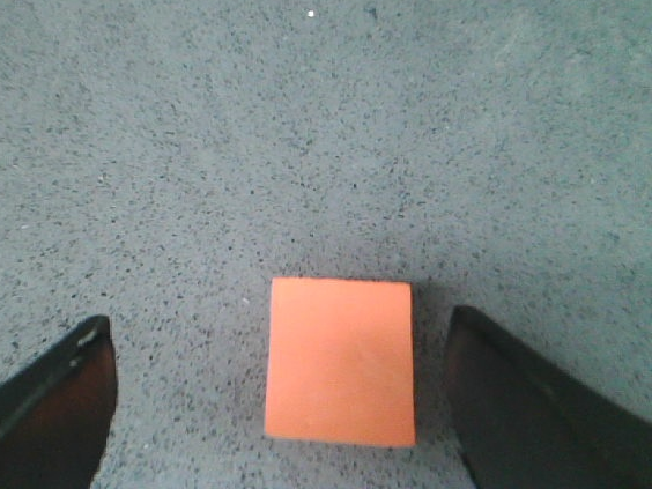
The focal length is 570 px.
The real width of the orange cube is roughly 0.057 m.
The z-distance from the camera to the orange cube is 0.227 m.
